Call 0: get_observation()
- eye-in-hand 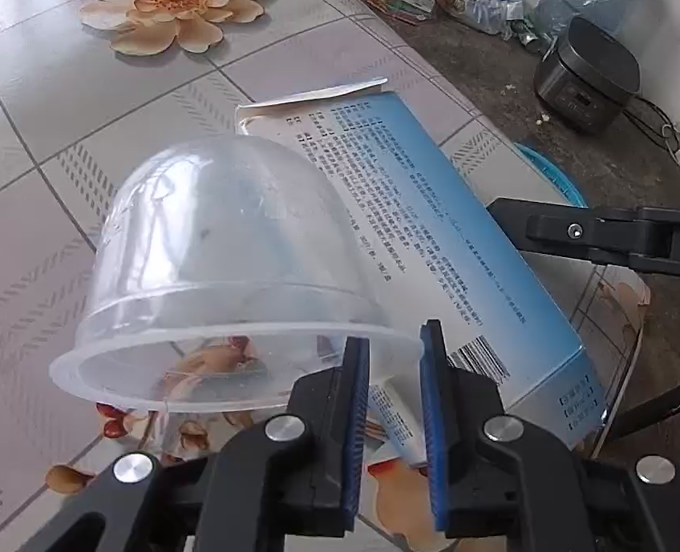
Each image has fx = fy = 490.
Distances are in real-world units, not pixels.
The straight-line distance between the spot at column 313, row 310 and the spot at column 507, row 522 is 5.9 cm.
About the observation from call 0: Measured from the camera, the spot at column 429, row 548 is 14.3 cm away.
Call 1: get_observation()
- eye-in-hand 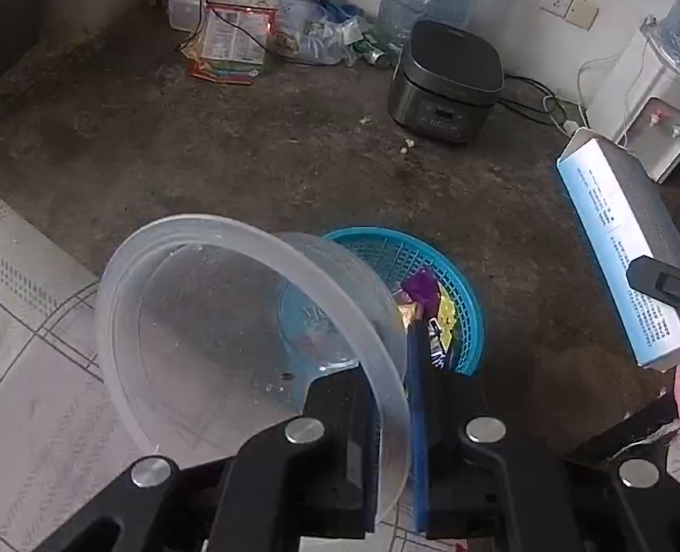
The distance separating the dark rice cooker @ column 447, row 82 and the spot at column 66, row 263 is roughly 90.9 cm.
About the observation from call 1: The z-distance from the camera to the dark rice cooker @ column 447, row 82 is 97.5 cm.
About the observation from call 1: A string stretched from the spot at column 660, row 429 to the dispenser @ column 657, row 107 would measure 105.2 cm.
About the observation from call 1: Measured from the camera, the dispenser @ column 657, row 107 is 111.6 cm away.
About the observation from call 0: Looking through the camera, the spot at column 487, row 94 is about 109.1 cm away.
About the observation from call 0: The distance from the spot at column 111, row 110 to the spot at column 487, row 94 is 107.2 cm.
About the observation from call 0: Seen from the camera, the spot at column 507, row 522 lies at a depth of 6.8 cm.
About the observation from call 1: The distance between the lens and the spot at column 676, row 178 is 135.2 cm.
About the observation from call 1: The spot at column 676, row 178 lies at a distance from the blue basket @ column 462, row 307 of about 124.8 cm.
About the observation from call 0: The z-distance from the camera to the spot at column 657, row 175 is 117.4 cm.
